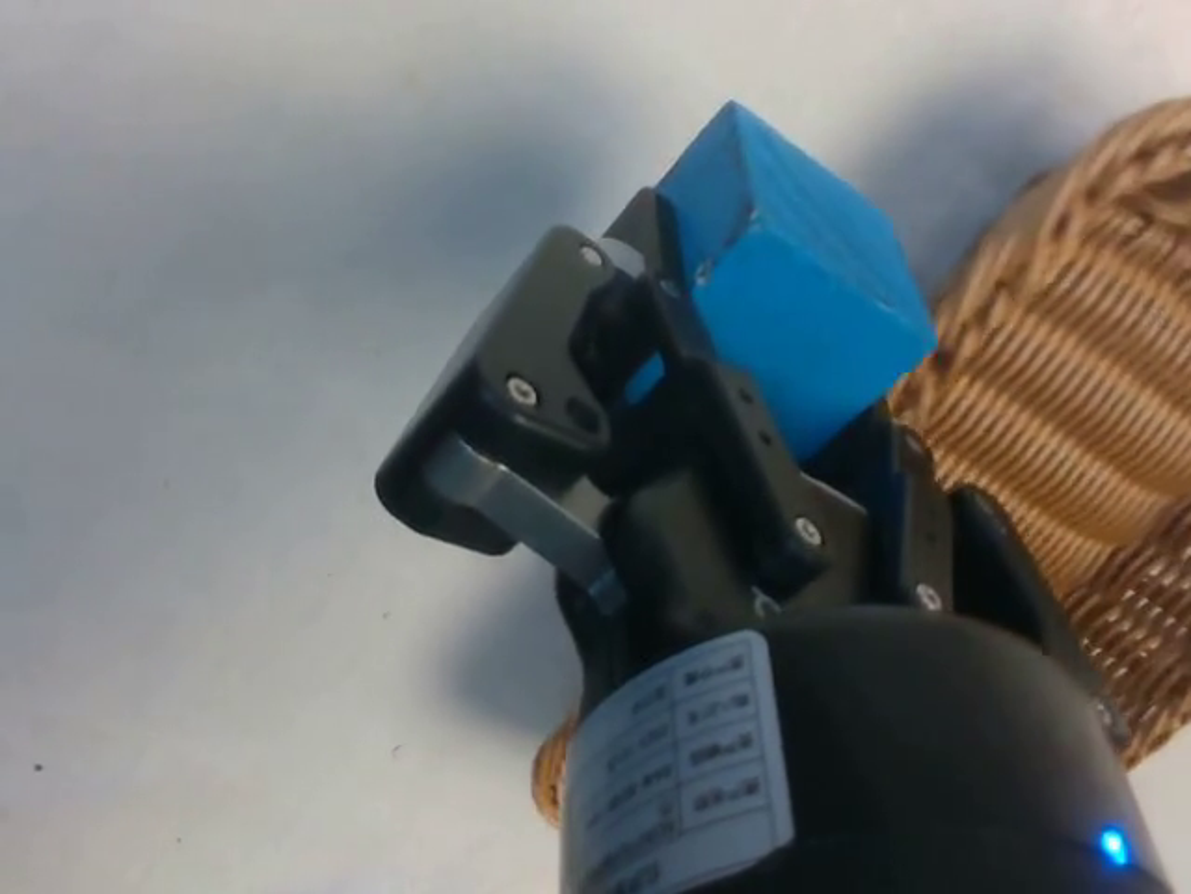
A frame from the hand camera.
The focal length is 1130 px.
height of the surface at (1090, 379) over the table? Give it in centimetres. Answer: ~1.6 cm.
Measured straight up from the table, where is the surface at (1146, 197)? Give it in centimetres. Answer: ~2.0 cm.
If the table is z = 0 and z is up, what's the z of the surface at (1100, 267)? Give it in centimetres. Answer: ~1.6 cm.
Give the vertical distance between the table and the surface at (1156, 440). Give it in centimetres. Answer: ~1.6 cm.
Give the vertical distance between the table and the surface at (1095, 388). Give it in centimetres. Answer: ~1.6 cm.
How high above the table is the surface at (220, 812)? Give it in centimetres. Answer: ~0.0 cm.
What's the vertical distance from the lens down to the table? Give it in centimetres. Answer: ~30.6 cm.
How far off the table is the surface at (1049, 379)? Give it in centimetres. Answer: ~1.6 cm.
